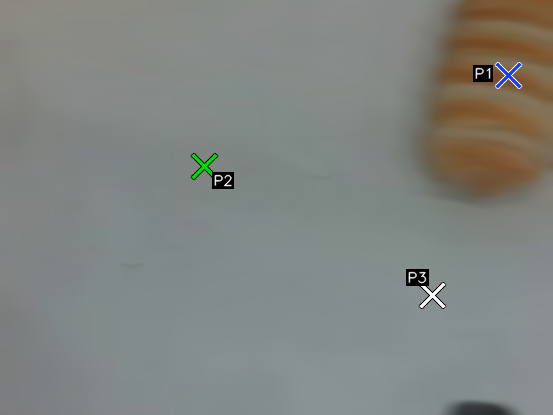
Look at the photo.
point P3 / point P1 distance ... 4.2 inches
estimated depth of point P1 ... 17.0 inches
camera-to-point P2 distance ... 18.1 inches
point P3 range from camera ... 17.0 inches
